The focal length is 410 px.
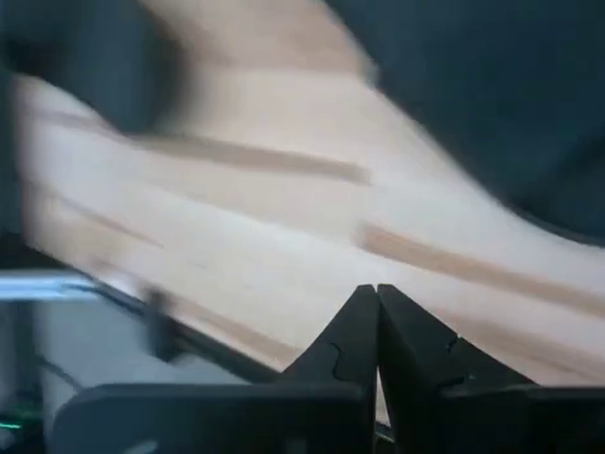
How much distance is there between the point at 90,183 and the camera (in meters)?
0.373

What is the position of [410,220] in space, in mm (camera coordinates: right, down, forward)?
(53, -3, 200)

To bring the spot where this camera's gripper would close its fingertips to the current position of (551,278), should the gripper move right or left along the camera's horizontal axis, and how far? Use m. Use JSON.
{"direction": "right", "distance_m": 0.086}

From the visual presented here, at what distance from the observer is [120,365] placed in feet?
1.307

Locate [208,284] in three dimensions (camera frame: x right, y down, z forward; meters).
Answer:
(-0.067, 0.041, 0.302)

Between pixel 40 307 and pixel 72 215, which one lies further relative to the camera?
pixel 40 307

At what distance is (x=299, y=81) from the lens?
22.5 centimetres

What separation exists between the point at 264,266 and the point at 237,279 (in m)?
0.027

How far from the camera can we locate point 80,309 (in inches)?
16.77

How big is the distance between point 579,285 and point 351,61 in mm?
147

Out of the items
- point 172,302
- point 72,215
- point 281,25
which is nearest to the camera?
point 281,25

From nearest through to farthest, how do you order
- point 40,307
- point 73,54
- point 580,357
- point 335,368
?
point 335,368
point 580,357
point 73,54
point 40,307

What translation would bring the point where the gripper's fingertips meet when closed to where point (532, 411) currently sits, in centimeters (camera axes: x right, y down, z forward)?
(0.1, -0.3, -7.3)

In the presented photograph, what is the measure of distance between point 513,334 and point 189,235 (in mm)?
221

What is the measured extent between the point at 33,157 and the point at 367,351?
1.521 feet

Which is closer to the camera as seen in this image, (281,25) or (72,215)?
(281,25)

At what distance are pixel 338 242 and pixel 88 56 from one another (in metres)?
0.207

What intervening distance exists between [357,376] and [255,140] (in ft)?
0.683

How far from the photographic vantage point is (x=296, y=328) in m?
0.257

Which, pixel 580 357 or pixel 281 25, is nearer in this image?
pixel 580 357

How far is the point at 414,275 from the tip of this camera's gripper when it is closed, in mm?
103

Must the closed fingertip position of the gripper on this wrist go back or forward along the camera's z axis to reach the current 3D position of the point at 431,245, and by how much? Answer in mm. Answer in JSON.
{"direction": "forward", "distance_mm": 87}

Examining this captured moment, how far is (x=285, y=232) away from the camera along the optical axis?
0.818 feet

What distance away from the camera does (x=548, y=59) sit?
147 mm

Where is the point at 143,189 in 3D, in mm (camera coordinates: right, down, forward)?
(-122, -29, 328)

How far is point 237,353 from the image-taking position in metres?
0.296

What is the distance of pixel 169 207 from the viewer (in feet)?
1.026
